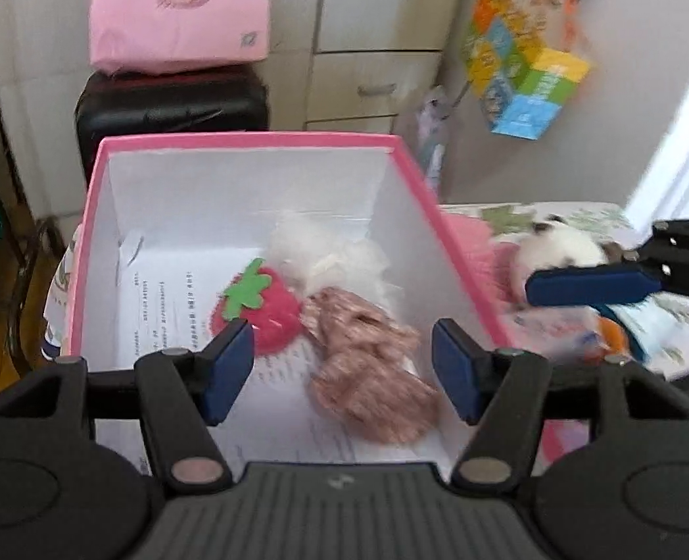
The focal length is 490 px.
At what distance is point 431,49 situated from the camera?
1.097 meters

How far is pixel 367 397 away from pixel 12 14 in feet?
3.026

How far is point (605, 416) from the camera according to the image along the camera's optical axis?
0.242 feet

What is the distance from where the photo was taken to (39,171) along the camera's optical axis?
3.070 ft

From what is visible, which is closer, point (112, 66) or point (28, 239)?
point (112, 66)

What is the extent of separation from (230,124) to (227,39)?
0.148 meters

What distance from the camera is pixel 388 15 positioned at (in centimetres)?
98.3

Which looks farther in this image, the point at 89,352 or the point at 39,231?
the point at 39,231

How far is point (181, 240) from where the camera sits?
353 millimetres

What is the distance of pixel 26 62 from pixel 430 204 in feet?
2.917

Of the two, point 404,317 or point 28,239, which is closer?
point 404,317

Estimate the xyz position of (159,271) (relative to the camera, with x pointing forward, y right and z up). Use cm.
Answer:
(34.8, -13.7, 0.4)

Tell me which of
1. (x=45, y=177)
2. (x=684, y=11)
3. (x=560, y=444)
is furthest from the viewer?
(x=45, y=177)

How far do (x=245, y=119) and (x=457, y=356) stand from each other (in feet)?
2.548

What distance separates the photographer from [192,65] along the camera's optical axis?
2.503 ft

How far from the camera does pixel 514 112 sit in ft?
2.541

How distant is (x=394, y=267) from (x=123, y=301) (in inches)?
7.69

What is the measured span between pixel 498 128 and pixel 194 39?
1.807 feet

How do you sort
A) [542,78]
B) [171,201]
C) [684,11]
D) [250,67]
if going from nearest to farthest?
[171,201] < [684,11] < [542,78] < [250,67]

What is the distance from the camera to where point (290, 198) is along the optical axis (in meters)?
0.346

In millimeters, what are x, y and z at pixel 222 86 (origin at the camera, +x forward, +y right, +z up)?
(792, -215, 334)

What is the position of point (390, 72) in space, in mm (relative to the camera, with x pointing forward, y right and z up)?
(1109, 113, 500)

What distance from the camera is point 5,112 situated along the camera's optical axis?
0.799 metres
